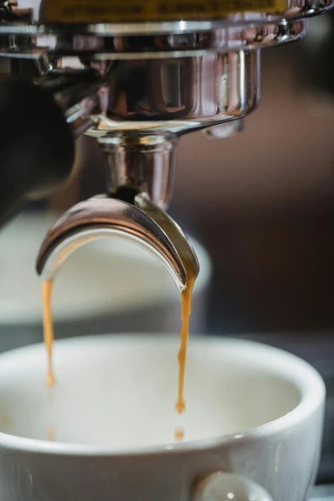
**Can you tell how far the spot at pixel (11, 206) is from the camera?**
Estimated at 30 centimeters.

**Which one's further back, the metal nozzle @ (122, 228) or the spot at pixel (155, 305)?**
The spot at pixel (155, 305), I'd say.

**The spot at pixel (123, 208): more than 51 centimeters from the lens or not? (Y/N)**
N

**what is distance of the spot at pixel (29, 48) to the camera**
Roughly 35 centimeters.

